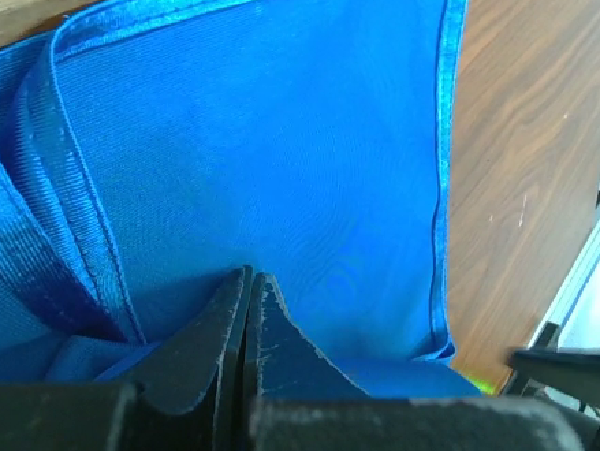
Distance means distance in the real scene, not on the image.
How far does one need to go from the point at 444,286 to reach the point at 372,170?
0.102 metres

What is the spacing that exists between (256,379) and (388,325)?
6.67 inches

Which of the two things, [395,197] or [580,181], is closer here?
[395,197]

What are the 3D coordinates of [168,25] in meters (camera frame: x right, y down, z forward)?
(-0.029, -0.044, 0.113)

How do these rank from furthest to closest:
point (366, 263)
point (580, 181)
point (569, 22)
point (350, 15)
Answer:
point (580, 181), point (569, 22), point (366, 263), point (350, 15)

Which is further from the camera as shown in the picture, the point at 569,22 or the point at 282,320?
the point at 569,22

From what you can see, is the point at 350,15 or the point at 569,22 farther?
the point at 569,22

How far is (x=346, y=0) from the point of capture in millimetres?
156

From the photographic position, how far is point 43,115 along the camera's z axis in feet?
0.310

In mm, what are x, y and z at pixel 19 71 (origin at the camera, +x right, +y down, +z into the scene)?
(-50, -27, 91)

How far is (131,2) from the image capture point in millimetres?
103

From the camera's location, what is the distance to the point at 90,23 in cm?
9.8

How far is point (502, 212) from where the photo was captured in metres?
0.328

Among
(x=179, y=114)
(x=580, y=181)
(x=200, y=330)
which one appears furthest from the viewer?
(x=580, y=181)

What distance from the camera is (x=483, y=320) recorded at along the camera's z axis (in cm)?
36.1

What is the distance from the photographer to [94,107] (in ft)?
0.348

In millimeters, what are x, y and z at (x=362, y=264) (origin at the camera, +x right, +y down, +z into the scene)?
(24, 15, 208)

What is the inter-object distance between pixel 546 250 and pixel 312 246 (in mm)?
335

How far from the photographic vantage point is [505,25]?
0.255 m

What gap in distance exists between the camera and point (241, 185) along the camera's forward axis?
0.478ft

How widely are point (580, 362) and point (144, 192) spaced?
0.577ft

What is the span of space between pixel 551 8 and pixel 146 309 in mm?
287

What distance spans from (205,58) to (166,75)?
0.039ft
